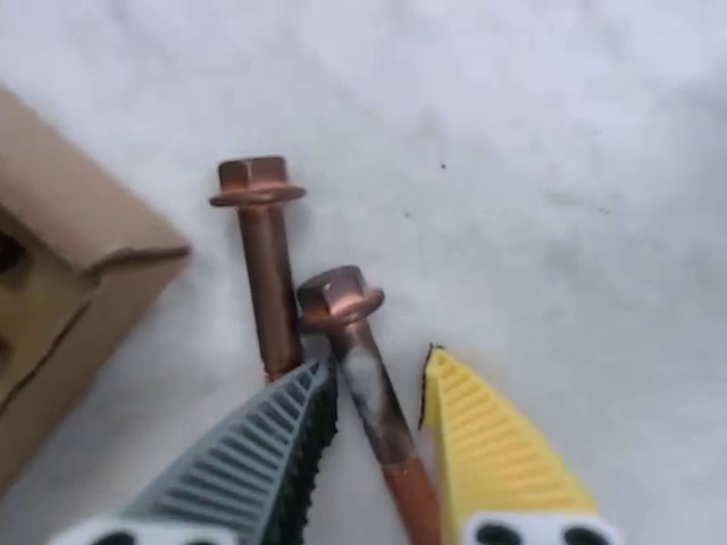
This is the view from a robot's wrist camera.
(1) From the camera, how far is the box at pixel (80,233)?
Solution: Depth: 9.0 centimetres.
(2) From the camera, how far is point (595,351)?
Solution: Depth: 13.3 centimetres.
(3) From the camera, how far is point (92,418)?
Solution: Depth: 14.2 centimetres.
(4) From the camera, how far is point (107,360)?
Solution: Depth: 13.7 centimetres.
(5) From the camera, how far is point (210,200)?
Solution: Depth: 12.1 centimetres.
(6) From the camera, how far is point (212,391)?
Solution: Depth: 13.9 centimetres.
